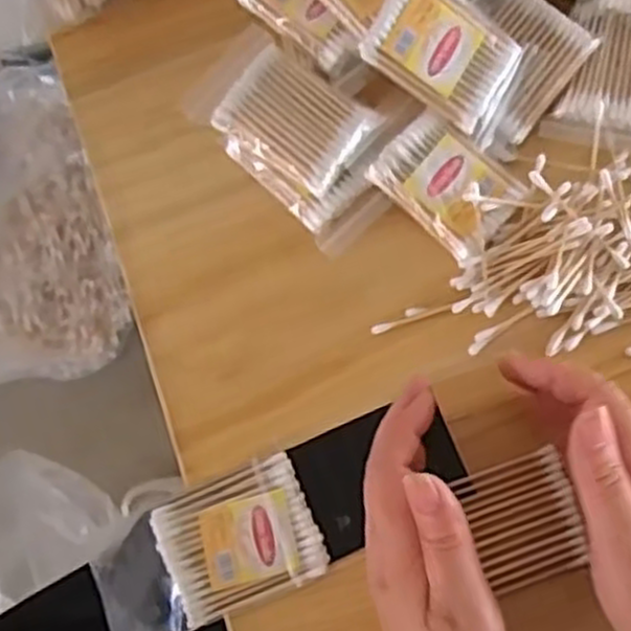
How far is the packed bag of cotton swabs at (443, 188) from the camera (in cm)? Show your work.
Opposite edges: (395, 136), (495, 232)
Actual size ≈ 7.5 cm
Apparent size = √((495 − 395)² + (232 − 136)²) = 139 px
Focal length ≈ 830 px
Distance from the camera = focal length × actual size / apparent size = 830 × 7.5 / 139 = 44.8 cm
